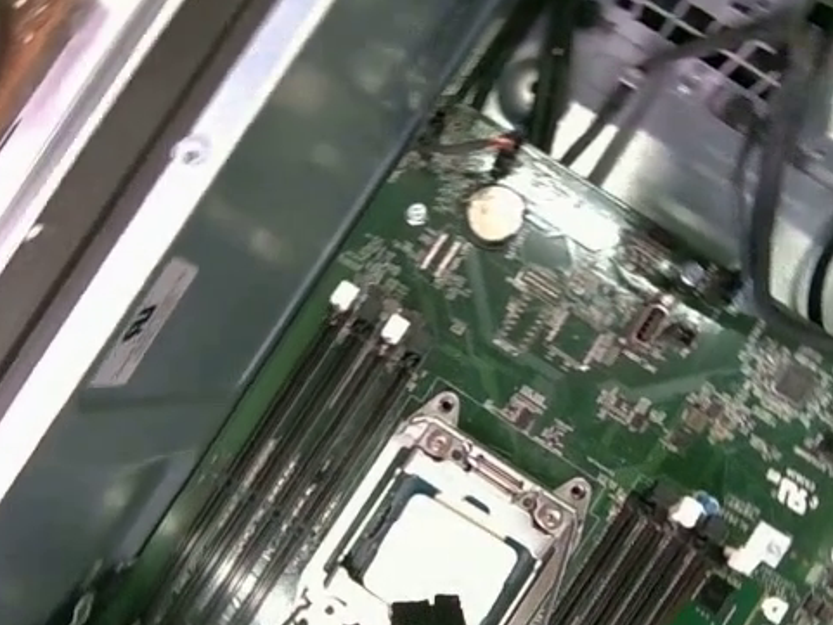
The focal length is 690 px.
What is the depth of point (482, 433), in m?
0.245
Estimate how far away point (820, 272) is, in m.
0.249
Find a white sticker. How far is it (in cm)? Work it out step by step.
Pixel: (156, 317)
Edges: (105, 386), (186, 262)
Apparent size = sqrt((186 - 105)^2 + (386 - 262)^2) = 148 px
True size: about 3.0 cm
Distance = focal length * true size / apparent size = 690 * 3.0 / 148 = 14.0 cm
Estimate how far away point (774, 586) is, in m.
0.241
